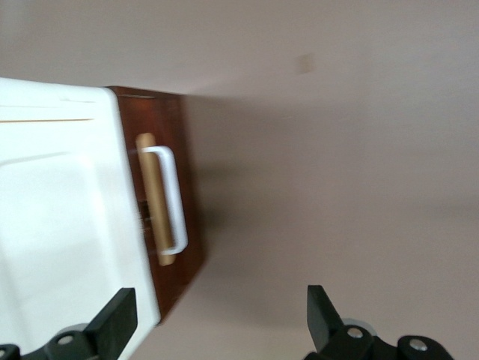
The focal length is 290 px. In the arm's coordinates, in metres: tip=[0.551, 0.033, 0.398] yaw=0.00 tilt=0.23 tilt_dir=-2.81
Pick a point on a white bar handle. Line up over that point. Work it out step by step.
White bar handle: at (165, 155)
Going straight down, the gripper lands at: (280, 162)
Gap right in the picture ~ -0.154 m
Gap up in the picture ~ 0.029 m
Picture right, in the arm's axes = (cos(yaw), sin(yaw)) = (cos(0.00), sin(0.00)) = (1.000, 0.000)
Picture up, in the arm's axes = (-sin(yaw), cos(yaw)) = (0.000, 1.000)
Move = gap right * picture right + gap up * picture up = -0.154 * (1.000, 0.000) + 0.029 * (0.000, 1.000) = (-0.154, 0.029) m
Target = tip + move = (0.551, 0.033) + (-0.154, 0.029) = (0.397, 0.062) m
Length of the move = sqrt((-0.154)**2 + 0.029**2) = 0.157 m
Lined up before the move (within 0.02 m)? 0.157 >= 0.02, so no
